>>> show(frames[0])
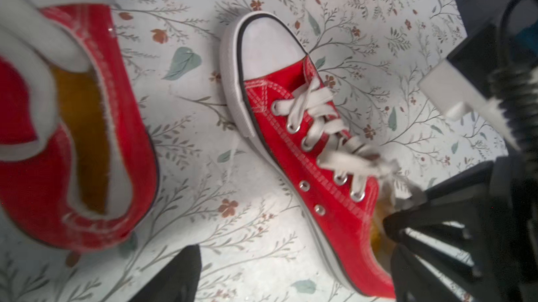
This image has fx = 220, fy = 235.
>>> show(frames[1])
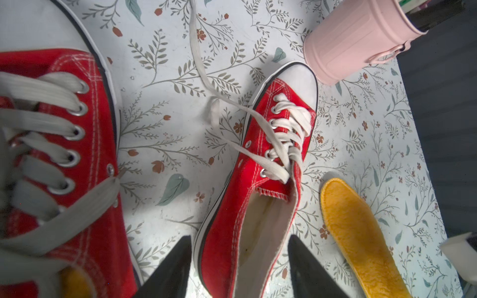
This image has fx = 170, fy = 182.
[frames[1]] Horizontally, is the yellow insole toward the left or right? right
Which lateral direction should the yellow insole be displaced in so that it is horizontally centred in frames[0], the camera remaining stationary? right
